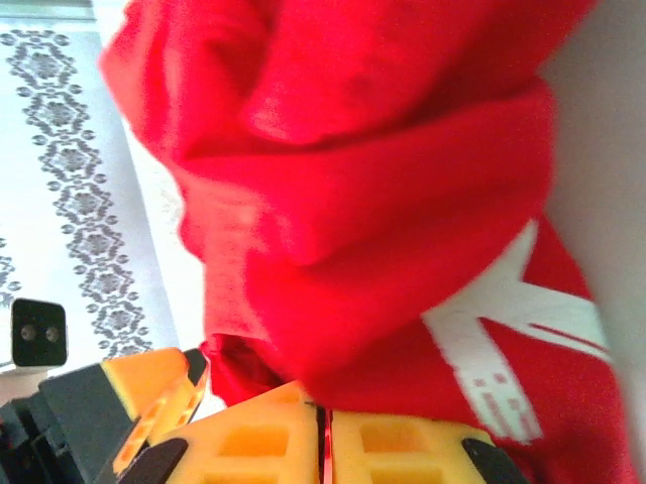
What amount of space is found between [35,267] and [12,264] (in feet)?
0.082

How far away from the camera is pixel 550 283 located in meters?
0.075

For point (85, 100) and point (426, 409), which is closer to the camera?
point (426, 409)

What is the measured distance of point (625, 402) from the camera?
0.241 ft

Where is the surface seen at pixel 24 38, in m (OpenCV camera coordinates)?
(-0.367, -0.255, 0.483)

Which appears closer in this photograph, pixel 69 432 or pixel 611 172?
pixel 611 172

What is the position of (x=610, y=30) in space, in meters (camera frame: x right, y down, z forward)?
(0.045, -0.034, 0.061)

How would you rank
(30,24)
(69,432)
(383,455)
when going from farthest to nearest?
(30,24) → (69,432) → (383,455)

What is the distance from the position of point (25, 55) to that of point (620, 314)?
2.107 ft

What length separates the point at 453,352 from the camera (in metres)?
0.076

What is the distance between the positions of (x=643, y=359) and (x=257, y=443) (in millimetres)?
70

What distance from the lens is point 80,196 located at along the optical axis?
1.774 feet

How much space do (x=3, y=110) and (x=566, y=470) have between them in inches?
25.04

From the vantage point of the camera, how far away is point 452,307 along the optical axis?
7.7 cm

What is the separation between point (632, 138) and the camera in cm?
6.2

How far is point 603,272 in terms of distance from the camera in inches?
2.80

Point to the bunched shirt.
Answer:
(353, 202)

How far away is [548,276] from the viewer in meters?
0.075
